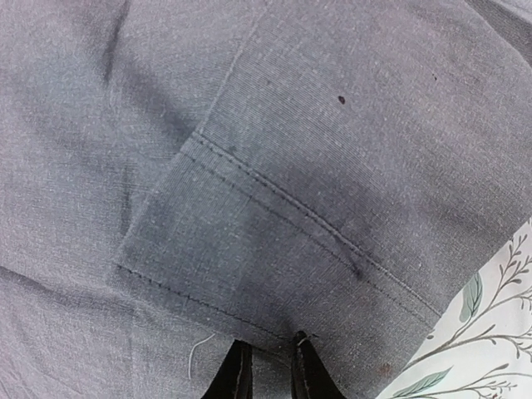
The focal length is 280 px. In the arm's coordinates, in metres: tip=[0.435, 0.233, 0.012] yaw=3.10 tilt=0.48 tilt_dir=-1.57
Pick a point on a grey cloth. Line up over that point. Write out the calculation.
Grey cloth: pixel (258, 170)
Spot straight below the gripper: (271, 338)
Offset right in the image ≈ -0.004 m
Offset up in the image ≈ 0.062 m
Image right, in the arm's axes = (cos(yaw), sin(yaw)) = (cos(3.10), sin(3.10)) = (-0.999, 0.042)
Image up, in the arm's axes = (-sin(yaw), cos(yaw)) = (-0.042, -0.999)
Move = offset right × image right + offset up × image up = -0.004 × (-0.999, 0.042) + 0.062 × (-0.042, -0.999) = (0.001, -0.062) m
Goal = tip + move = (0.435, 0.233) + (0.001, -0.062) = (0.436, 0.171) m
Length of the move = √(0.001² + (-0.062)²) = 0.062 m
Lined up already (within 0.02 m)? 0.062 ≥ 0.02, so no
